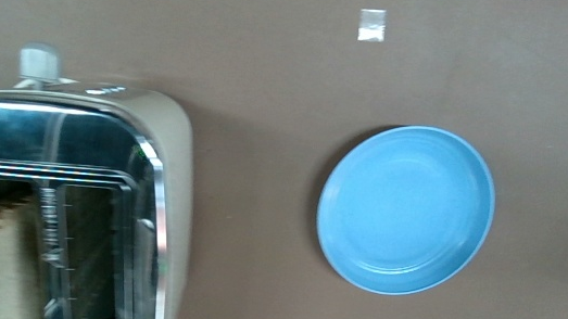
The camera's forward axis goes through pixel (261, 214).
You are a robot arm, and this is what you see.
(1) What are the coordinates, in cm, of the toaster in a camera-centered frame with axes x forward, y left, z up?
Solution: (26.6, 10.2, 3.9)
